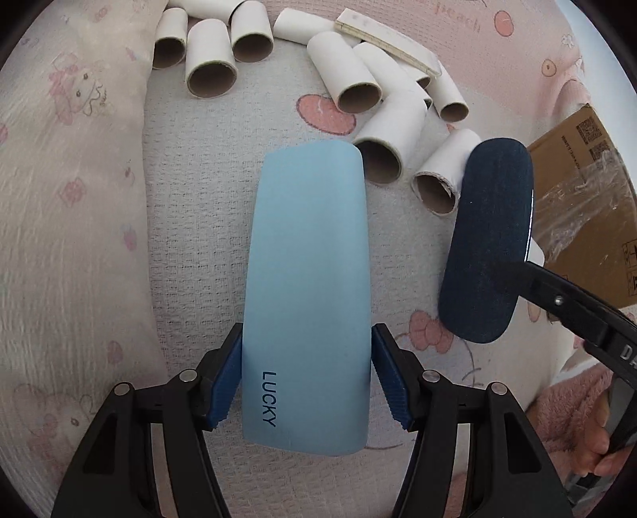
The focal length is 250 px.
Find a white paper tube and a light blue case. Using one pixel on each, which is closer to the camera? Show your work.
White paper tube: pixel (436, 193), depth: about 18.5 cm
Light blue case: pixel (306, 365), depth: about 8.9 cm
Comparison: 8.9 < 18.5
Answer: light blue case
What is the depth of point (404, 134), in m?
0.15
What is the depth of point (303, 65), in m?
0.18
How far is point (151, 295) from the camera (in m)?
0.12
